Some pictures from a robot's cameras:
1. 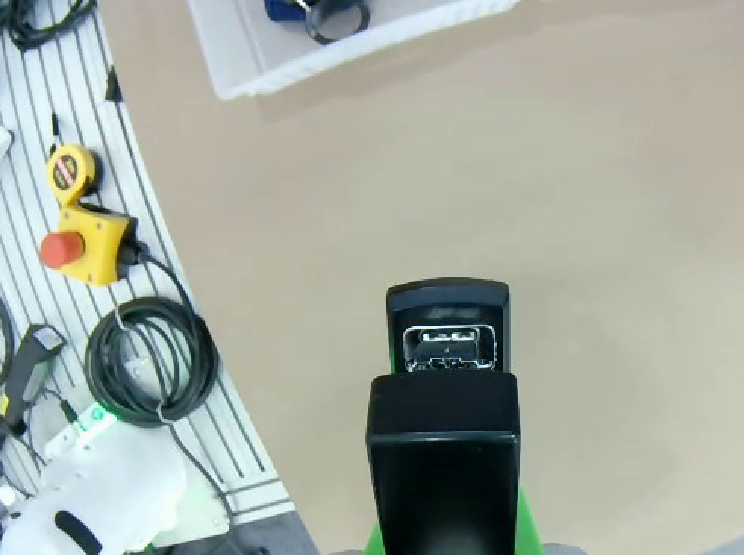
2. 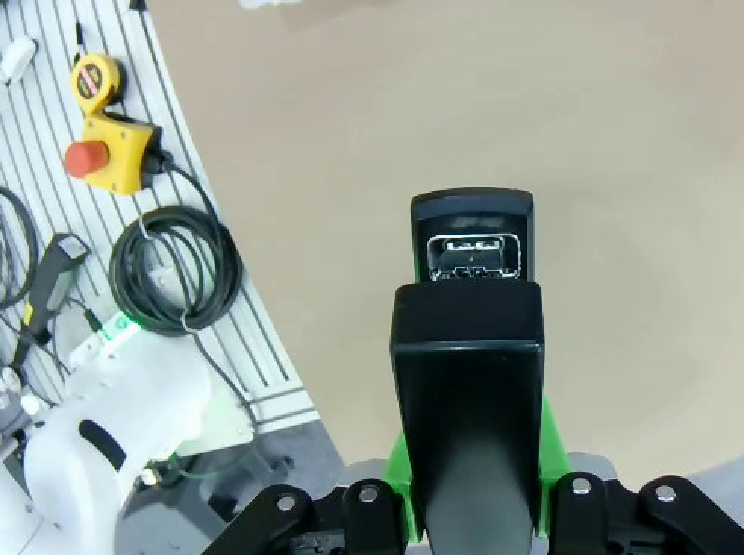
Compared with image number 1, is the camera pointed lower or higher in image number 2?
lower
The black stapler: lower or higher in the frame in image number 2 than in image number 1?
higher
